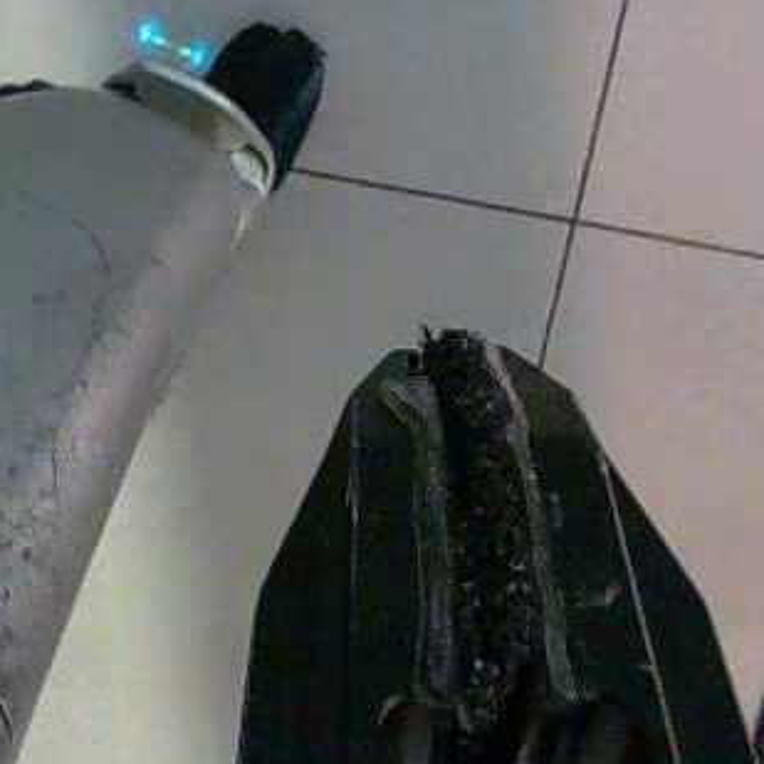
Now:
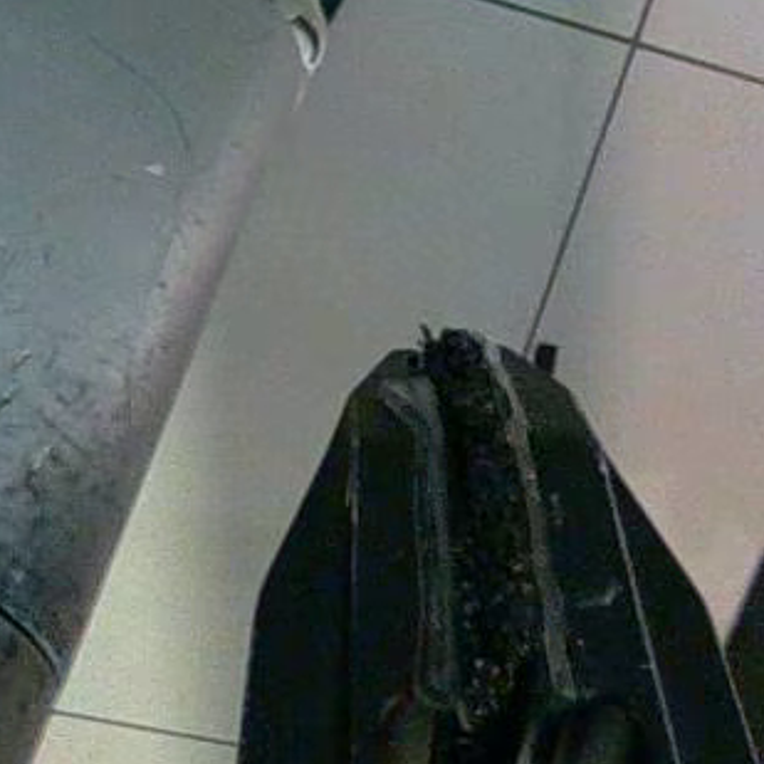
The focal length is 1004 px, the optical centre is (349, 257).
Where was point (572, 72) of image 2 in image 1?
[520, 246]
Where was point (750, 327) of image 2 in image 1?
[721, 473]
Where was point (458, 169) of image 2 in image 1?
hidden
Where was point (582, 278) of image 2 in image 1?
hidden
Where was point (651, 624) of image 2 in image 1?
on the gripper
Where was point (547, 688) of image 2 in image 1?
on the gripper
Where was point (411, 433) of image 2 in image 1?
on the gripper
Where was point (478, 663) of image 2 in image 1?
on the gripper
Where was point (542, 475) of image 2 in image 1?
on the gripper
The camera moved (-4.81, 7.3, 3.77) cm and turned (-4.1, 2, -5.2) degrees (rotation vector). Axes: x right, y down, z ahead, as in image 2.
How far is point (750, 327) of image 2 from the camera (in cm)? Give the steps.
Same point in image 1: (721, 473)
Lens distortion: small
With the camera's turn undone = (721, 473) rotated by (4.1, -2, 5.2) degrees = (660, 427)
Parallax in y = 427 - 327 = 100 px
Pixels from centre = 427 - 257 = 170 px
Depth = (focal length · move down - pixels from centre · move ahead) / parallax = (1004 · 7.3 - 170 · 3.77) / 100 = (7329.2 - 640.9) / 100 = 6688.3 / 100 = 66.9 cm
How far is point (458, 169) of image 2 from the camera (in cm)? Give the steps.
Same point in image 1: hidden, so can't triangulate
Estimated depth ≈ 63.6 cm
